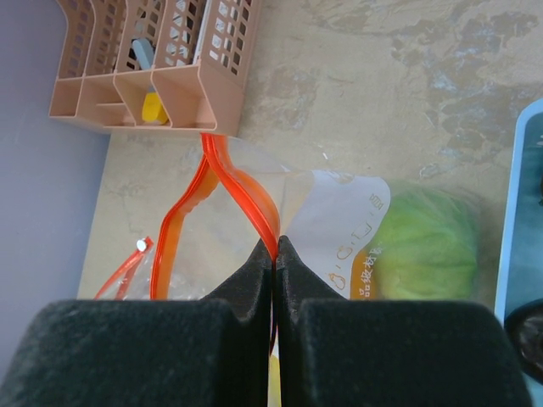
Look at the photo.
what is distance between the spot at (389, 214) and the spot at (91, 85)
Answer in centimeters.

48.6 centimeters

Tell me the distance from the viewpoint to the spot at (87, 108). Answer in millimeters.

508 millimeters

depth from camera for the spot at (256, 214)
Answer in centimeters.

12.4 centimeters

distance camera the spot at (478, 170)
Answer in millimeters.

305 millimeters

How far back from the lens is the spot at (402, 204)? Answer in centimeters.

24.7 centimeters

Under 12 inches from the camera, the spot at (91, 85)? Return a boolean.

false

